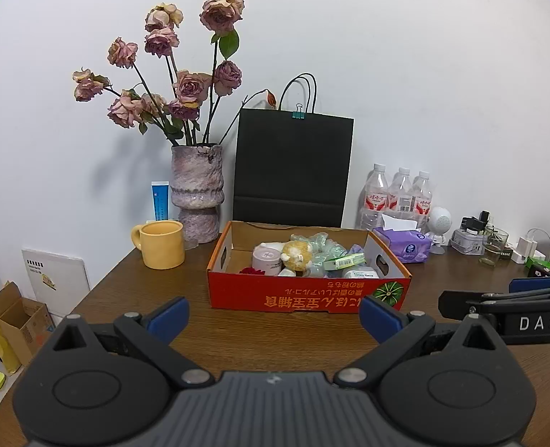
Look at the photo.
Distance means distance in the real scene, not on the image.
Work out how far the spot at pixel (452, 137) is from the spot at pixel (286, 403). Approximately 872 millimetres.
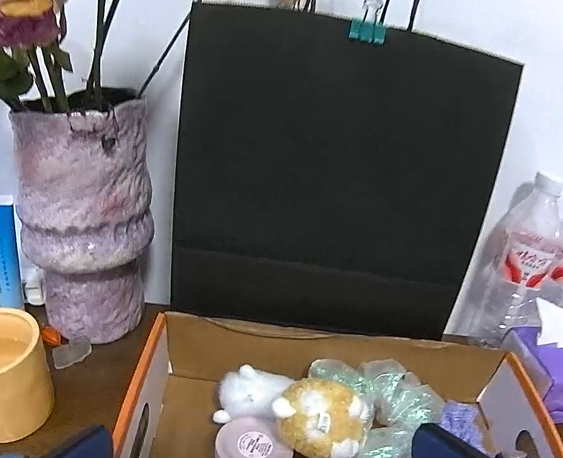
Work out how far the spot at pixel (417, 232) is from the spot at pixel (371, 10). Approximately 220 millimetres.
